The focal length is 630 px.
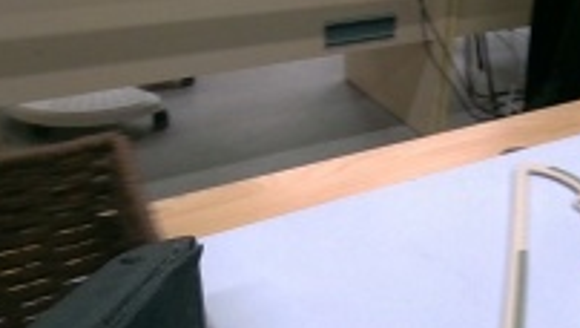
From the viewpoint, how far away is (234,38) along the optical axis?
154.5 cm

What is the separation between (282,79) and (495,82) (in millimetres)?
789

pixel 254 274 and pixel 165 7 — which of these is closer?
pixel 254 274

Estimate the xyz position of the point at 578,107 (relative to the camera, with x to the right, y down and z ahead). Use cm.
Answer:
(33.5, -6.8, 69.0)

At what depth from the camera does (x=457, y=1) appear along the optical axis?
66.16 inches

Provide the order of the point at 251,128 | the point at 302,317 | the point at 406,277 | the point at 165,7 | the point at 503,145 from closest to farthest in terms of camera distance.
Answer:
1. the point at 302,317
2. the point at 406,277
3. the point at 503,145
4. the point at 165,7
5. the point at 251,128

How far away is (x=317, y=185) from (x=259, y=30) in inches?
41.19

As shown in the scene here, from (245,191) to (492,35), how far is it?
158.1 cm

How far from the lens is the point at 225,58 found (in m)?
1.56

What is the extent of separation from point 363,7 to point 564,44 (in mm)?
507

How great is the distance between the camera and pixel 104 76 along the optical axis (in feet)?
4.88

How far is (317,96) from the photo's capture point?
2.21 m

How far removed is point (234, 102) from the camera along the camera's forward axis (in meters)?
2.18

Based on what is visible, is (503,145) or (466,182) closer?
(466,182)

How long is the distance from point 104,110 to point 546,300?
1.69 metres

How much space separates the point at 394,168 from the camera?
1.925 feet

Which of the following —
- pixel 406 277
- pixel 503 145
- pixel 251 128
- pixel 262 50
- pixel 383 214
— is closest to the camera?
pixel 406 277

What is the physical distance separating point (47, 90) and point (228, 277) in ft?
3.77

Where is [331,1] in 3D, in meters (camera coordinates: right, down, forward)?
(0.108, -0.394, 1.578)

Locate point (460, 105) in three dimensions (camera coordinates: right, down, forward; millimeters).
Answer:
(521, -182, 1874)

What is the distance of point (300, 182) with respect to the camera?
570 millimetres

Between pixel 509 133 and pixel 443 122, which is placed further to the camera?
pixel 443 122

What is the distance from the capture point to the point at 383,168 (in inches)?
23.14
